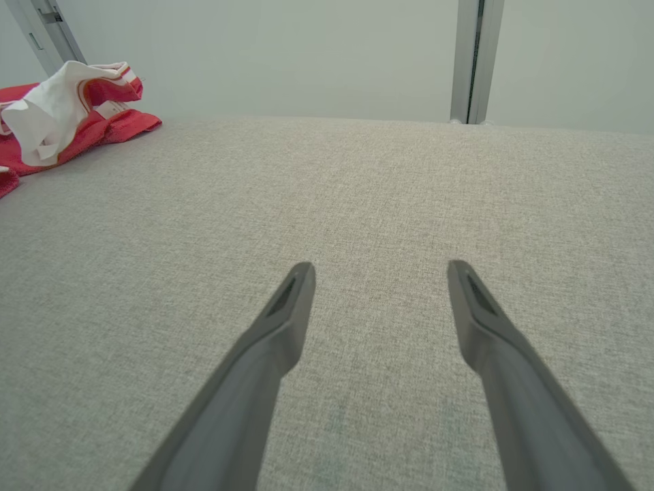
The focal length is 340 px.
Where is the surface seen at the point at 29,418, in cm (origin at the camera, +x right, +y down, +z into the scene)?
(-14.7, 8.6, 17.7)

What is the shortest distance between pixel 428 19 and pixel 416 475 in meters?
0.70

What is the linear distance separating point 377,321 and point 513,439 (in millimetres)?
115

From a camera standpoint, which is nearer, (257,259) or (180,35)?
(257,259)

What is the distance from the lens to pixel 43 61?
83.8cm

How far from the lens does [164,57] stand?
2.804 ft

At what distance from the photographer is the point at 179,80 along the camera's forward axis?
2.890 ft

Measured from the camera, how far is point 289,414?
0.15m

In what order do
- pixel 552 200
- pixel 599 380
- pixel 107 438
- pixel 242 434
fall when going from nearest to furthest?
pixel 242 434 → pixel 599 380 → pixel 107 438 → pixel 552 200

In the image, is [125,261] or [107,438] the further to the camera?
[125,261]

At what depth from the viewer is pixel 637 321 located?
0.15 m

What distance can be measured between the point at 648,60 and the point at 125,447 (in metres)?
0.82

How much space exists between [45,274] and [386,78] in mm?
655

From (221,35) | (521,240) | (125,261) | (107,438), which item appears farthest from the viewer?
(221,35)

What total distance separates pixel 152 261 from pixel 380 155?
203 mm

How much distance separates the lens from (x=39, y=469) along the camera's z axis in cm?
16.0

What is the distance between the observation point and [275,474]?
5.38 inches

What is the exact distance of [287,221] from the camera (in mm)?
246

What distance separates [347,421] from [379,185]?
17.7 centimetres

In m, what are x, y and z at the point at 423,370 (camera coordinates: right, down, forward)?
(0.045, 0.058, 0.151)

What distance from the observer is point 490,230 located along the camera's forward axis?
0.21m

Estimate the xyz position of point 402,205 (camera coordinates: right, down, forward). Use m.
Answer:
(0.055, -0.029, 0.242)

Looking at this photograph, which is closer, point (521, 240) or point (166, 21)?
point (521, 240)
